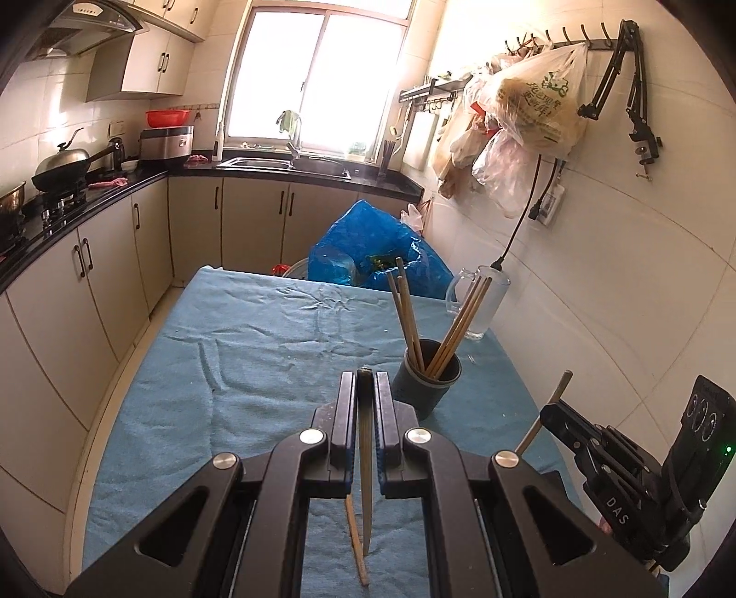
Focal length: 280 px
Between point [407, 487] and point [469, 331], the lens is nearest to point [407, 487].
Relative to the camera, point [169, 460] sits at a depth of 23.9 cm.
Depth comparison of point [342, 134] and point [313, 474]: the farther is point [342, 134].
